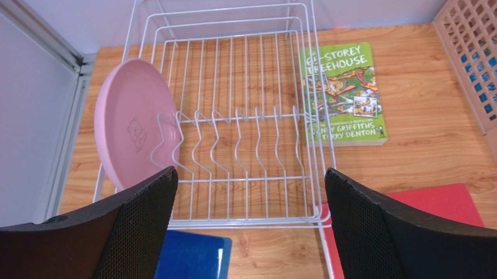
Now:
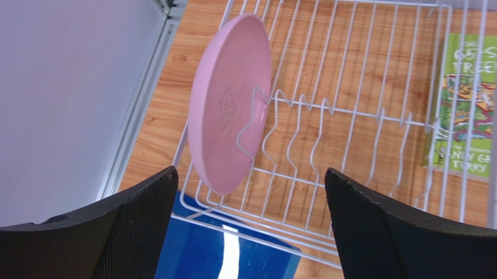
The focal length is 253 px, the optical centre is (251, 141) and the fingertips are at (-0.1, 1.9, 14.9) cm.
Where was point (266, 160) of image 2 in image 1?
[187, 173]
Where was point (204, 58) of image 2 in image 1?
[99, 95]
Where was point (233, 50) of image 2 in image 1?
[130, 87]
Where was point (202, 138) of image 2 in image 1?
[111, 161]
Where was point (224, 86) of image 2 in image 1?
[129, 116]
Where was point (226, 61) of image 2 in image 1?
[126, 97]
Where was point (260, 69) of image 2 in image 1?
[162, 99]
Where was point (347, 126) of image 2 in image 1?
[245, 130]
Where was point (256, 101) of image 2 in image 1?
[163, 125]
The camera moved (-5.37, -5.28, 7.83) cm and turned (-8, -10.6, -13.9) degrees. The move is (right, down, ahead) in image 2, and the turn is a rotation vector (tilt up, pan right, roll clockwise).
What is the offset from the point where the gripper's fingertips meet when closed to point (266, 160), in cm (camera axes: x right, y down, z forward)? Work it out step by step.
In image 1: (187, 173)
Lens distortion: small
Without the rotation = (187, 173) rotated by (8, 10.6, 13.9) degrees = (234, 127)
Disparity in y = 127 - 160 = -33 px
Pixels from centre = 127 - 141 = -14 px
Depth = (focal length * move down - pixels from centre * move ahead) / disparity = (253 * (-5.28) - (-14) * 7.83) / (-33) = (-1335.84 - (-109.62)) / (-33) = -1226.22 / (-33) = 37.2 cm
Right of the camera ≈ 2.1 cm
Down from the camera ≈ 2.7 cm
Offset = (right, down, depth) - fingertips = (2.1, 2.7, 37.2) - (-0.1, 1.9, 14.9) = (2.2, 0.8, 22.3) cm
Would closing now pinch that exact spot? no
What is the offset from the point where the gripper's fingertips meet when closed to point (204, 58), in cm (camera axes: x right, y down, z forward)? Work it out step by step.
In image 1: (99, 95)
Lens distortion: small
Without the rotation = (99, 95) rotated by (8, 10.6, 13.9) degrees = (170, 34)
Disparity in x = 170 - 204 = -34 px
Pixels from centre = 170 - 251 = -81 px
Depth = (focal length * move right - pixels from centre * move ahead) / disparity = (253 * (-5.37) - (-81) * 7.83) / (-34) = (-1358.61 - (-634.23)) / (-34) = -724.38 / (-34) = 21.3 cm
Right of the camera = (x - centre x) * depth / focal length = (204 - 251) * 21.3 / 253 = -4.0 cm
Down from the camera = (y - centre y) * depth / focal length = (58 - 141) * 21.3 / 253 = -7.0 cm
Offset = (right, down, depth) - fingertips = (-4.0, -7.0, 21.3) - (-0.1, 1.9, 14.9) = (-3.9, -8.9, 6.4) cm
Would closing now pinch that exact spot? no
